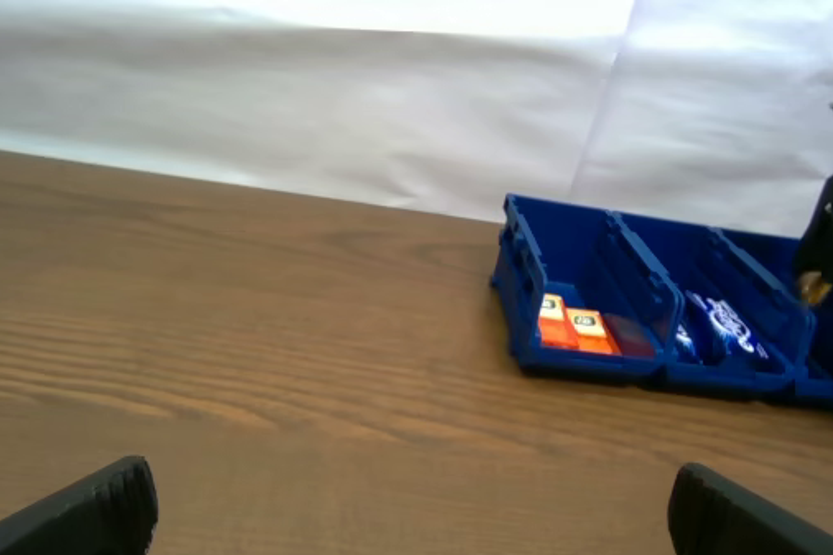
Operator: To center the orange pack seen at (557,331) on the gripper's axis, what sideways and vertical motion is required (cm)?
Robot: 9.6cm to the right; 12.2cm down
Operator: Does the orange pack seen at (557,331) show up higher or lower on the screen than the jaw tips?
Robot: higher
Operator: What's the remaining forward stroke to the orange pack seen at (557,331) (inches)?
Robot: 10.8in
